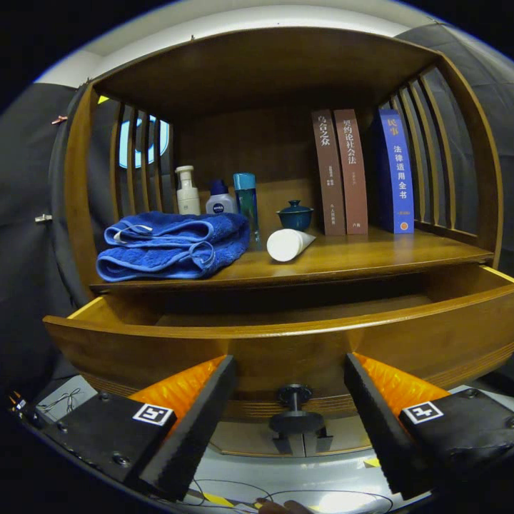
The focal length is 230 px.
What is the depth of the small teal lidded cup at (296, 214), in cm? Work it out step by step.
True size ≈ 6.8 cm
Opposite edges: (277, 212), (312, 217)
Apparent size = √((312 − 277)² + (217 − 212)²) = 35 px
Distance from the camera = focal length × true size ÷ apparent size = 230 × 6.8 ÷ 35 = 44.7 cm
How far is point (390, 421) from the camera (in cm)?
6.3
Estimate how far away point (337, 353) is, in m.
0.135
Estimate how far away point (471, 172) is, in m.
0.593
